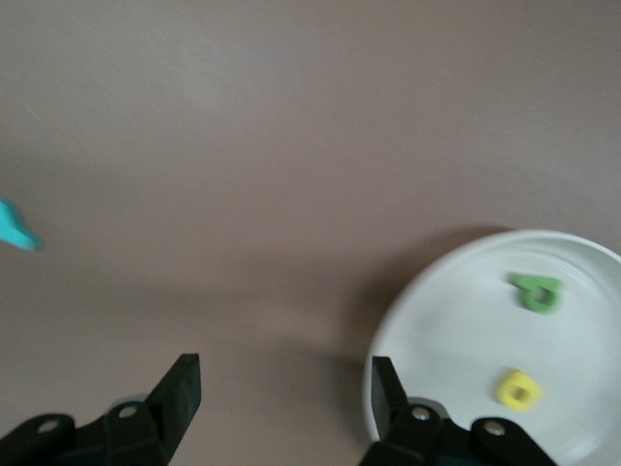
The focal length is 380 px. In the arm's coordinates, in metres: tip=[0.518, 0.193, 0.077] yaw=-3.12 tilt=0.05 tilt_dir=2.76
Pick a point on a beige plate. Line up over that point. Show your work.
Beige plate: at (437, 335)
Going straight down, the gripper lands at: (289, 307)
Error right in the image ≈ 0.099 m
Error up in the image ≈ -0.020 m
Image right, in the arm's axes = (cos(yaw), sin(yaw)) = (cos(-3.12), sin(-3.12)) = (-1.000, -0.022)
Image up, in the arm's axes = (-sin(yaw), cos(yaw)) = (0.022, -1.000)
Move = error right × image right + error up × image up = 0.099 × (-1.000, -0.022) + (-0.020) × (0.022, -1.000) = (-0.099, 0.018) m
New position = tip + move = (0.518, 0.193) + (-0.099, 0.018) = (0.419, 0.211) m
Length of the move = √((-0.099)² + 0.018²) = 0.101 m
Lined up before moving (within 0.02 m)? 0.101 ≥ 0.02, so no
